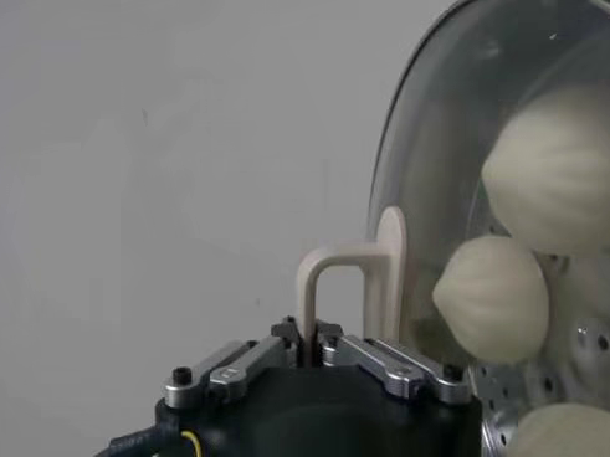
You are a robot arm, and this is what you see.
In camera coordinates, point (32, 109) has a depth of forty-seven centimetres.
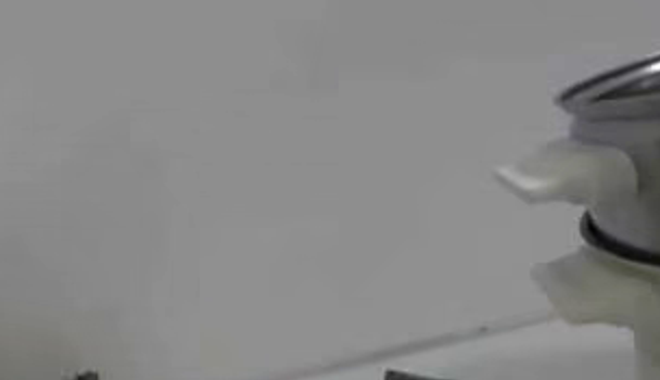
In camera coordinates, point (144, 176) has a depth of sixty-nine centimetres.
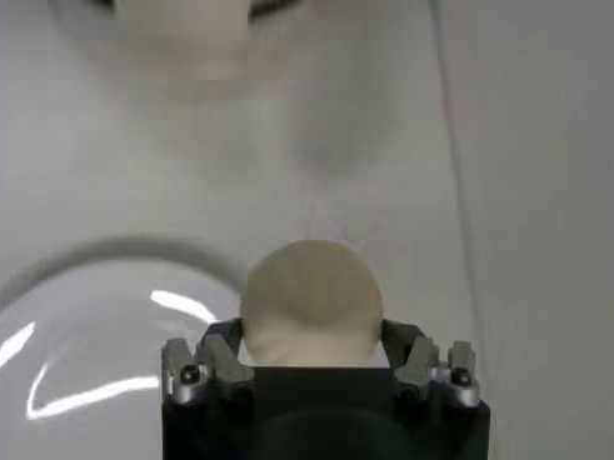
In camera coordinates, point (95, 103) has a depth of forty centimetres.
